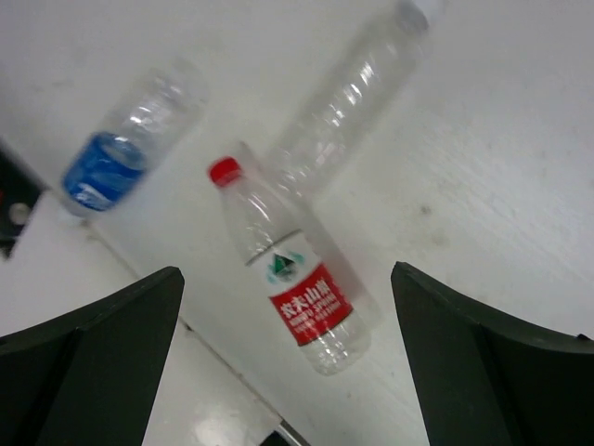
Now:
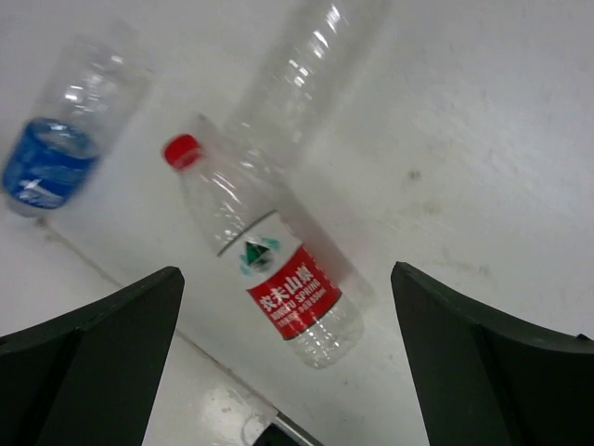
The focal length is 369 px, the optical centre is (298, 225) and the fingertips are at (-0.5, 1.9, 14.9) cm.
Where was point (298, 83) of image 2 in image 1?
[335, 123]
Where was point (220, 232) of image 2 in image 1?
[251, 244]
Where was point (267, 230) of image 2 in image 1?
[293, 246]
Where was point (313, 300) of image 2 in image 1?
[328, 311]
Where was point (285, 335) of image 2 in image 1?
[299, 341]
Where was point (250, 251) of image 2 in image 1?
[277, 262]
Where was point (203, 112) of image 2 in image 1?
[245, 140]
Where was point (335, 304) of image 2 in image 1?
[347, 317]
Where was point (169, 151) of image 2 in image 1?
[214, 171]
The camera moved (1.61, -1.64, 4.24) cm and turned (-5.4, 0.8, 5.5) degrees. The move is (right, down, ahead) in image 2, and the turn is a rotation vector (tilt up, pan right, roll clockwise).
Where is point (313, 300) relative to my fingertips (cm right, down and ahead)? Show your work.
In image 1: (328, 311)
Lens distortion: small
Corrected for the turn = (328, 311) rotated by (5.4, -0.8, -5.5) degrees = (329, 272)
Disparity in y = 272 - 300 = -28 px
Pixels from centre = 272 - 225 = 47 px
Depth = (focal length · move down - pixels from centre · move ahead) / disparity = (369 · (-1.64) - 47 · 4.24) / (-28) = (-605.16 - 199.28) / (-28) = -804.44 / (-28) = 28.7 cm
Right of the camera = (x - centre x) · depth / focal length = (313 - 298) · 28.7 / 369 = 1.2 cm
Down from the camera = (y - centre y) · depth / focal length = (300 - 225) · 28.7 / 369 = 5.8 cm
From the fingertips = (right, down, depth) - fingertips = (1.2, 5.8, 28.7) - (-0.5, 1.9, 14.9) = (1.7, 3.9, 13.8) cm
If I closed now, would that point be between the fingertips? no
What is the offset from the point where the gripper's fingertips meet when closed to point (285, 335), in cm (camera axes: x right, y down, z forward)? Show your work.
In image 1: (299, 341)
Lens distortion: small
Corrected for the turn = (299, 341) rotated by (5.4, -0.8, -5.5) degrees = (303, 303)
Disparity in y = 303 - 335 = -32 px
Pixels from centre = 303 - 225 = 78 px
Depth = (focal length · move down - pixels from centre · move ahead) / disparity = (369 · (-1.64) - 78 · 4.24) / (-32) = (-605.16 - 330.72) / (-32) = -935.88 / (-32) = 29.2 cm
Right of the camera = (x - centre x) · depth / focal length = (285 - 298) · 29.2 / 369 = -1.0 cm
Down from the camera = (y - centre y) · depth / focal length = (335 - 225) · 29.2 / 369 = 8.7 cm
From the fingertips = (right, down, depth) - fingertips = (-1.0, 8.7, 29.2) - (-0.5, 1.9, 14.9) = (-0.5, 6.8, 14.3) cm
If I closed now, would that point be between the fingertips? no
